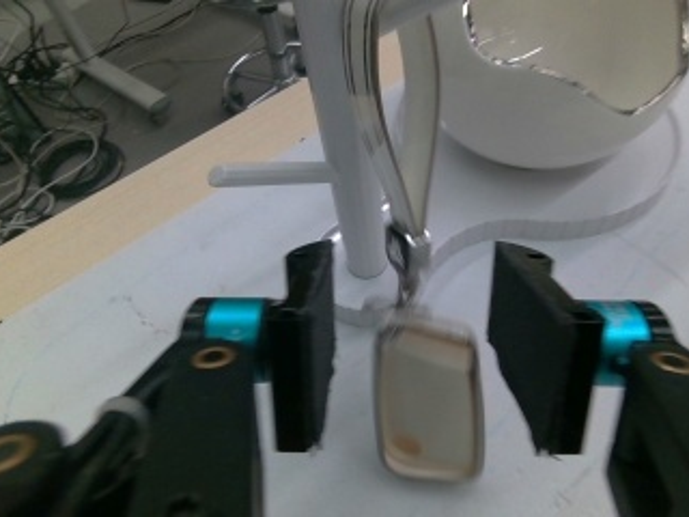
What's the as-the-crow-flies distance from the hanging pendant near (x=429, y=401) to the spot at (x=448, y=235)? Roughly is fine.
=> 0.10 metres
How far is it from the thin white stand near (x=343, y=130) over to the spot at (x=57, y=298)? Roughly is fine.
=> 0.19 metres
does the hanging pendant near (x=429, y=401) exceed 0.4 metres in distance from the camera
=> no
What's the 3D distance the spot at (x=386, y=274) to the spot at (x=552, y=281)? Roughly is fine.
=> 0.14 metres
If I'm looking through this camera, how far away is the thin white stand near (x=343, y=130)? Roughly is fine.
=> 0.16 metres
